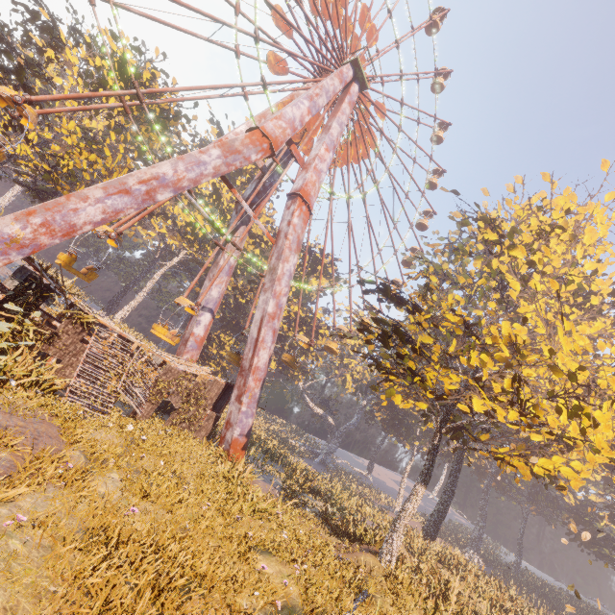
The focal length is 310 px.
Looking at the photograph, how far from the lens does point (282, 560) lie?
31.9ft

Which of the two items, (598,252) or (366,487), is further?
(366,487)

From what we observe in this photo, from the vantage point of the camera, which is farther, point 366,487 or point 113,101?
point 366,487

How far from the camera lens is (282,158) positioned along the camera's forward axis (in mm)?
24188

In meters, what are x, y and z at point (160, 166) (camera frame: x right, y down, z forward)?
(-6.01, -5.77, 12.61)

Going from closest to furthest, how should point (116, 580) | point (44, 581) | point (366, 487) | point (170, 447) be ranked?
point (44, 581) → point (116, 580) → point (170, 447) → point (366, 487)

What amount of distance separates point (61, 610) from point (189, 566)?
3.71m

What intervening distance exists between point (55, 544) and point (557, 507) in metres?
58.8

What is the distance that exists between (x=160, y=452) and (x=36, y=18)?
28.3m

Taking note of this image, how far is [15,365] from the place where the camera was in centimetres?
955

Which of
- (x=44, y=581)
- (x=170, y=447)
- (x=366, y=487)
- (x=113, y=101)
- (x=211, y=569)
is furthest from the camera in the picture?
(x=366, y=487)

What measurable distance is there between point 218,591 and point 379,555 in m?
8.94

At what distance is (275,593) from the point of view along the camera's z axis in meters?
7.81

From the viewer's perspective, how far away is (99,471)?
921 cm

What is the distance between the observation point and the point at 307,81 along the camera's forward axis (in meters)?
21.0

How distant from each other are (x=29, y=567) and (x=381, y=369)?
1238cm

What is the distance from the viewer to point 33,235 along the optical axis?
9.74m

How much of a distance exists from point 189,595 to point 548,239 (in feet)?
60.8

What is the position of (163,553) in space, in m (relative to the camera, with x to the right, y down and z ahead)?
(-3.45, 5.93, 7.39)

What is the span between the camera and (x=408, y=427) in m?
46.8

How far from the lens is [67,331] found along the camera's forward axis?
12.9m

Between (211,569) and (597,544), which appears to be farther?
(597,544)

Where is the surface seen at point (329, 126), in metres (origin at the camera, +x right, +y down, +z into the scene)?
(1.50, -12.58, 21.36)
